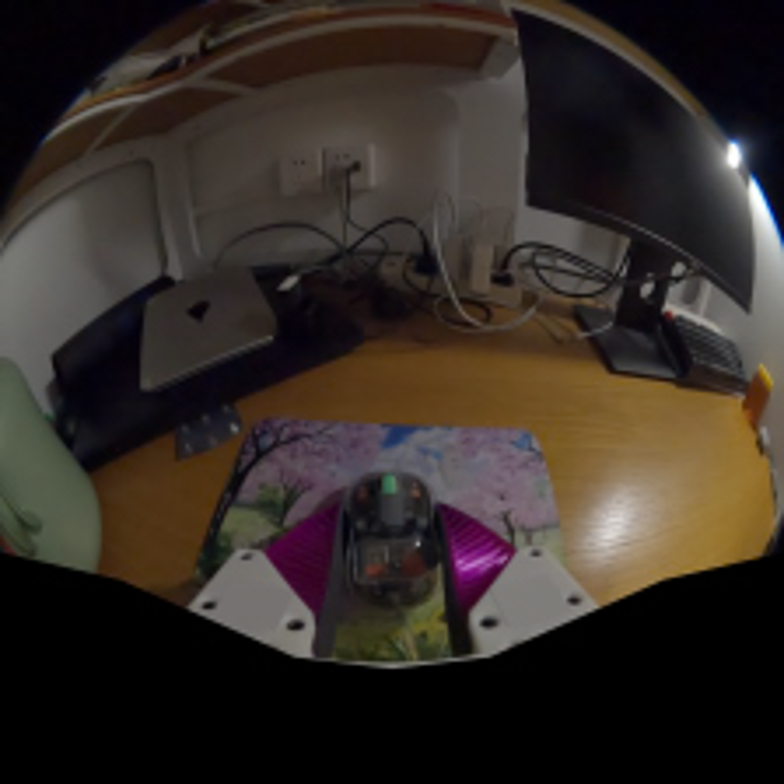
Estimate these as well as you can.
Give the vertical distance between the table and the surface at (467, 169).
21.7 centimeters
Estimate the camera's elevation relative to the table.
20.6 centimeters
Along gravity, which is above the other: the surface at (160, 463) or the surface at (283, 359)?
the surface at (283, 359)
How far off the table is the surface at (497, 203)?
16.1 centimeters
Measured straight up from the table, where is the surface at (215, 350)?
4.5 centimeters
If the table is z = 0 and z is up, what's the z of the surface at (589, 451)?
0.0 centimeters
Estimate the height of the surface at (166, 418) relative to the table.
1.9 centimeters
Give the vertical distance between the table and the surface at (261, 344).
3.8 centimeters
